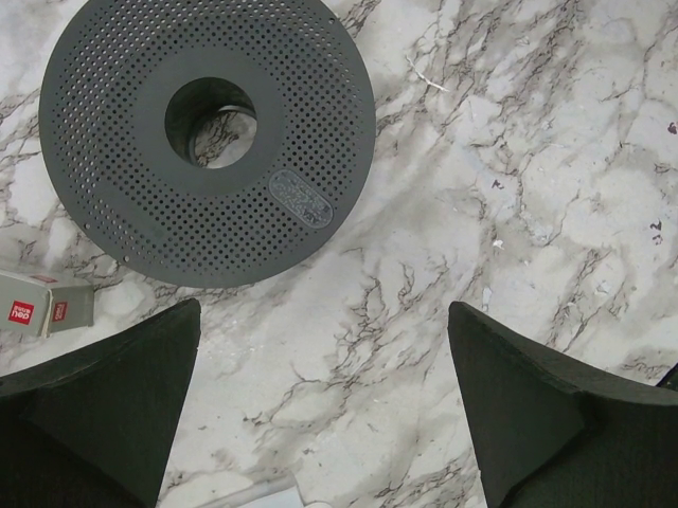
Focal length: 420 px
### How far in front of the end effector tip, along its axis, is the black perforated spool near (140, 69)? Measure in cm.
16.3 cm

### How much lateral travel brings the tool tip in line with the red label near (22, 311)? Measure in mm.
192 mm to the left

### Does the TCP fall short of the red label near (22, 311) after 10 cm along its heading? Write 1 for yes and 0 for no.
0

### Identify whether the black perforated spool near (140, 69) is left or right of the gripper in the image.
Left

